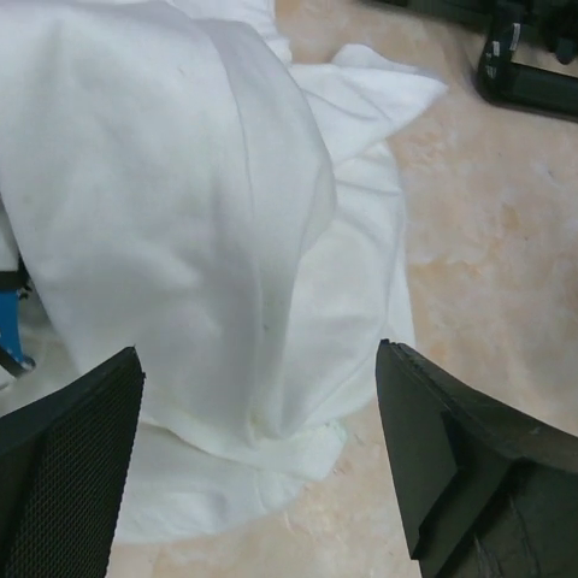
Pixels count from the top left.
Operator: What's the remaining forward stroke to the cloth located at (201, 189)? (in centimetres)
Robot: Close to 3.8 centimetres.
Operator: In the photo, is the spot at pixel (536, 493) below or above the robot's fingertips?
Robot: The spot at pixel (536, 493) appears below the robot's fingertips in the photo.
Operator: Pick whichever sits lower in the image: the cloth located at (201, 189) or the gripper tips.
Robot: The gripper tips are lower in the image.
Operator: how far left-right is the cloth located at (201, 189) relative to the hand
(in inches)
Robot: Best guess: 0.7 inches to the left.
